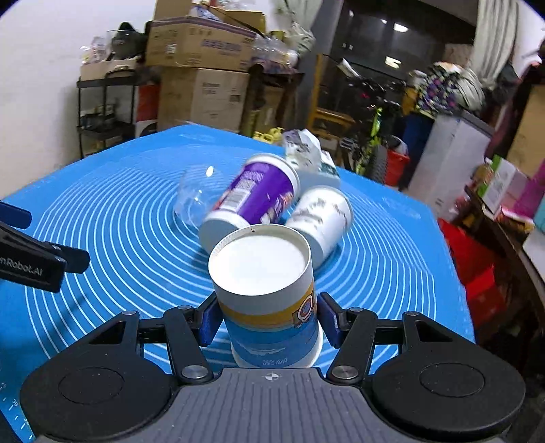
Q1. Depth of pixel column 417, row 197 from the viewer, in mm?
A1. That's 1507 mm.

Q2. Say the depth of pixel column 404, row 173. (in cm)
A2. Pixel column 404, row 173 sits about 190.8 cm away.

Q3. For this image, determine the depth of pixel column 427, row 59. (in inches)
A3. About 78.4 in from the camera.

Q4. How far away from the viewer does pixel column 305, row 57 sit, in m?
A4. That's 1.677 m.

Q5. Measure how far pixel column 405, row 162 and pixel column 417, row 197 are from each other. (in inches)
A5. That's roughly 19.4 in.

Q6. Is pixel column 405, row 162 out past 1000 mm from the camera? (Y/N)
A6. Y

